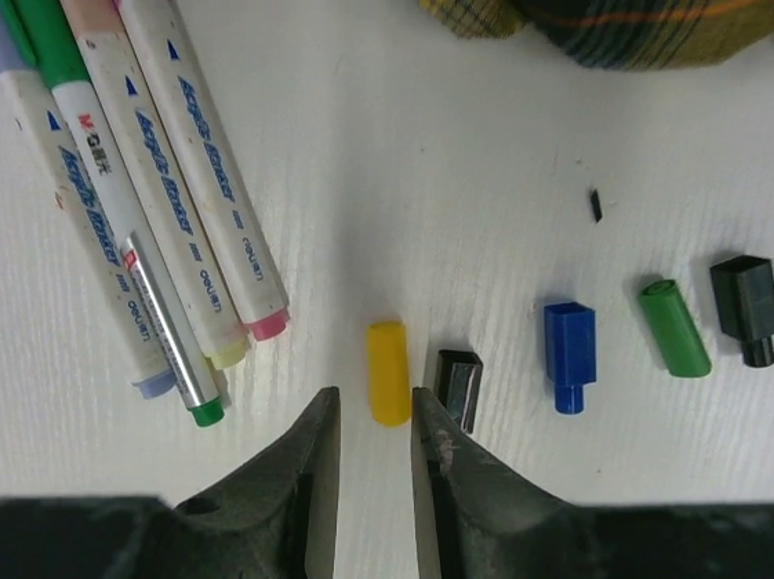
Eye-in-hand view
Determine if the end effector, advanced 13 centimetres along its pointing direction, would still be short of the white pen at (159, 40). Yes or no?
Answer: No
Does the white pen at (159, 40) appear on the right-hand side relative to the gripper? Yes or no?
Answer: No
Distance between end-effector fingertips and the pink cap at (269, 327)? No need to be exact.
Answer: Roughly 4 centimetres.
